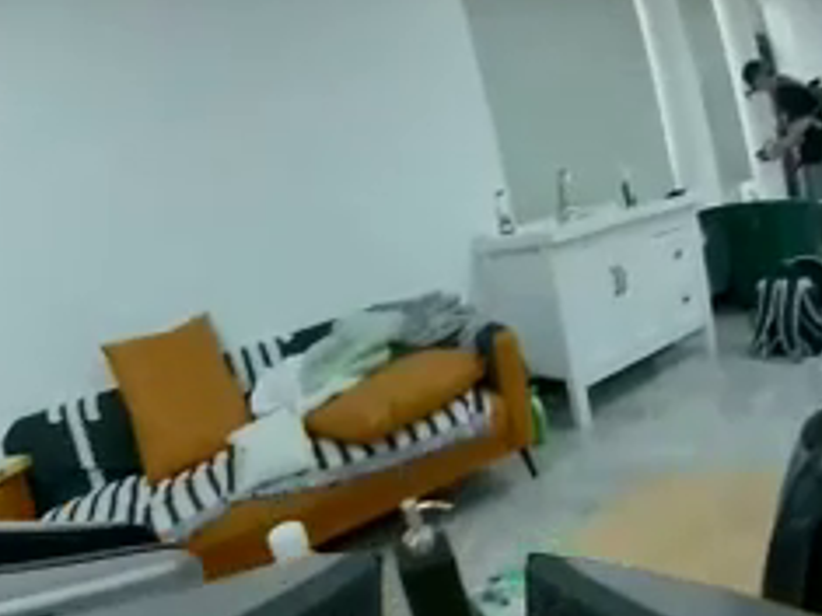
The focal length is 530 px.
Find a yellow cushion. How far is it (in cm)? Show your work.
Pixel: (180, 390)
Edge pixels: (131, 413), (234, 378)
Apparent span = √((234 - 131)² + (413 - 378)²) = 109 px
Real span ≈ 34.3 cm
Distance = focal length × real span / apparent span = 530 × 34.3 / 109 = 166.8 cm
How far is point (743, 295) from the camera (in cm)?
275.2
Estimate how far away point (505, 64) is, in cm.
245.9
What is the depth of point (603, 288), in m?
2.06
